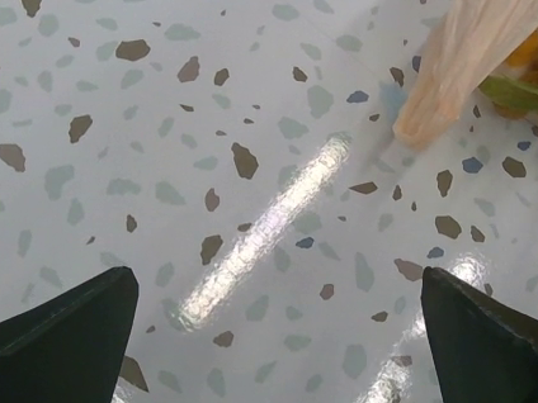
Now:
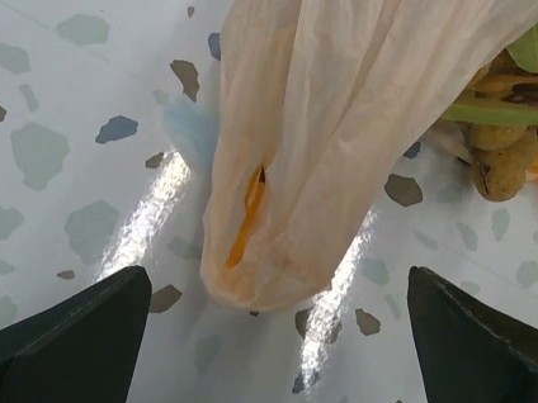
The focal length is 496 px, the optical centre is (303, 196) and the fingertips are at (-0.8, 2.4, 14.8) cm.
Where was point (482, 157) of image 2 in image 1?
out of view
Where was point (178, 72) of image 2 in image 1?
[393, 74]
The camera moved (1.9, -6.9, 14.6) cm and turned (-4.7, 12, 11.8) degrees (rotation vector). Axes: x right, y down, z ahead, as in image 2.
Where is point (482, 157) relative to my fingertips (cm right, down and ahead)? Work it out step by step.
Match in image 1: out of view, so can't triangulate
Depth by eye ≈ 19.9 cm
Right of the camera = (x − centre x) × depth ÷ focal length = (482 − 303) × 19.9 ÷ 496 = 7.2 cm
Down from the camera = (y − centre y) × depth ÷ focal length = (157 − 196) × 19.9 ÷ 496 = -1.6 cm
From the fingertips = (right, down, depth) − fingertips = (7.2, -1.6, 19.9) − (-0.8, 2.4, 14.8) = (8.0, -4.0, 5.1) cm
Between the fingers? no
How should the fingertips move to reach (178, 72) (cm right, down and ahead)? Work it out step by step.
Match in image 1: (393, 74)
Lens distortion: small
Without the rotation = (393, 74) rotated by (4.7, -12, -11.8) degrees = (258, 26)
Shift in x = 258 − 178 = 80 px
Pixels from centre = 258 − 303 = -45 px
Depth = (focal length × move right − pixels from centre × move ahead) ÷ shift = (496 × 1.9 − (-45) × 14.6) ÷ 80 = (942.4 − (-657)) ÷ 80 = 1599.4 ÷ 80 = 20.0 cm
Right of the camera = (x − centre x) × depth ÷ focal length = (178 − 303) × 20.0 ÷ 496 = -5.0 cm
Down from the camera = (y − centre y) × depth ÷ focal length = (72 − 196) × 20.0 ÷ 496 = -5.0 cm
From the fingertips = (right, down, depth) − fingertips = (-5.0, -5.0, 20.0) − (-0.8, 2.4, 14.8) = (-4.2, -7.4, 5.2) cm
Between the fingers? no
